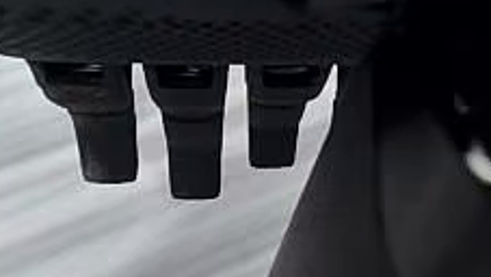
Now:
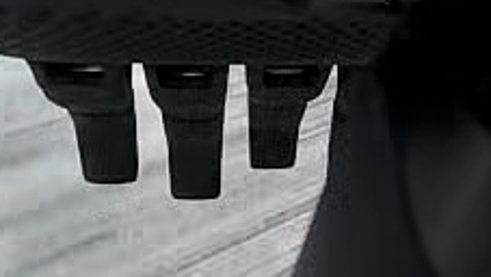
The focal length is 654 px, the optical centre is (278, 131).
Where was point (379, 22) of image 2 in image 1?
on the gripper
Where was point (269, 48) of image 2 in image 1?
on the gripper
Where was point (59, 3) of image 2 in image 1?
on the gripper
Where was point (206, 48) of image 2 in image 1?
on the gripper
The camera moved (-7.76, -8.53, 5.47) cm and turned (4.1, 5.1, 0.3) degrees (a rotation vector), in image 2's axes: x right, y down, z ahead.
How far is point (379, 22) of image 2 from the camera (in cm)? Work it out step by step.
Match in image 1: it moves with the camera, so can't triangulate
Depth ≈ 7.5 cm
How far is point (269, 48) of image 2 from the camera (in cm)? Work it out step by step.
Match in image 1: it moves with the camera, so can't triangulate
Depth ≈ 8.3 cm
